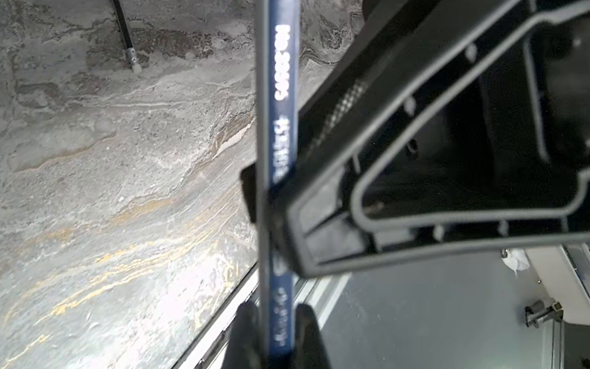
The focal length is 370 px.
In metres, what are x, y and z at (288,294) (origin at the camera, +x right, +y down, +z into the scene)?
(-0.001, 0.019, 0.075)

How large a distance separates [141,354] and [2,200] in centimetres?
12.8

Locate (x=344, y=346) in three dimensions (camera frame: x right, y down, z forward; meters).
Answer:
(0.047, 0.142, 0.387)

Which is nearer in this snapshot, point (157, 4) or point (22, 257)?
point (22, 257)

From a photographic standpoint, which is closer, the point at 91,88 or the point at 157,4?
the point at 91,88

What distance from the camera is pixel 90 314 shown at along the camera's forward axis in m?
0.244

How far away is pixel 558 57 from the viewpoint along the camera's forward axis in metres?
0.081

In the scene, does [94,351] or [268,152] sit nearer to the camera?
[268,152]

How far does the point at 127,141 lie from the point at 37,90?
2.62 inches

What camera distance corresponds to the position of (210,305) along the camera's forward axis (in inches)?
11.87

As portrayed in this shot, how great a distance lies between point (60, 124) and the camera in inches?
9.59

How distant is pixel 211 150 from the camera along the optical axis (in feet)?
1.059

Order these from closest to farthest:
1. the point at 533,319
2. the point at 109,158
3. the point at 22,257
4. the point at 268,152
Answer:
the point at 268,152 → the point at 22,257 → the point at 109,158 → the point at 533,319

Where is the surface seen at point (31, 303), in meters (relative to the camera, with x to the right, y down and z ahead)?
(-0.155, 0.064, 0.223)

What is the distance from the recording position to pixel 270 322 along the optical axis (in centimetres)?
7.8

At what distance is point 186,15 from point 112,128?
0.428ft

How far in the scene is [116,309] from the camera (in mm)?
254

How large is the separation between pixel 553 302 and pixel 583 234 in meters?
0.830

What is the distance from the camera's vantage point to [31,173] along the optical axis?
0.753 feet

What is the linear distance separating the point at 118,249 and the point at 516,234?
0.247 metres

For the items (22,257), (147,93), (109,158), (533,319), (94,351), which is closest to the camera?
(22,257)

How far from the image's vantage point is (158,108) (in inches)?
11.61
